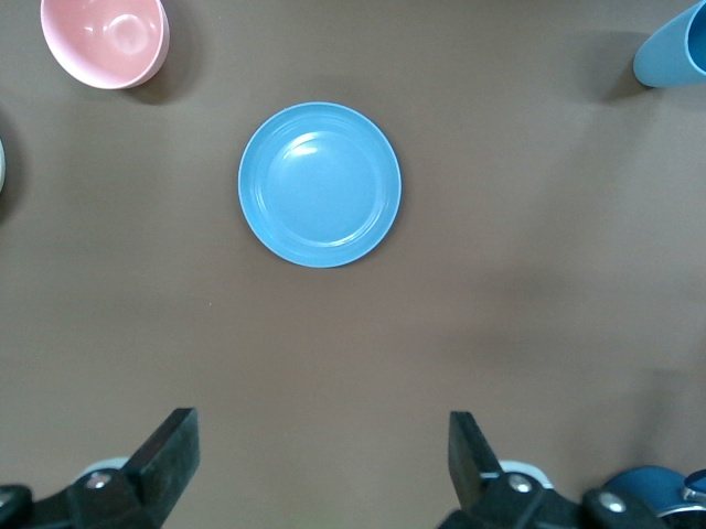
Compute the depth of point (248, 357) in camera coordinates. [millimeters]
590 millimeters
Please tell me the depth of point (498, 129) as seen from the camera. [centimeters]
51.7 centimeters
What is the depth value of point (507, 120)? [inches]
20.3 inches
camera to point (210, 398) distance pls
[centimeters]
60.5 centimeters
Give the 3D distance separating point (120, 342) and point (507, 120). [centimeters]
59.1 centimeters
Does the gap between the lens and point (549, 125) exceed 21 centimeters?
yes
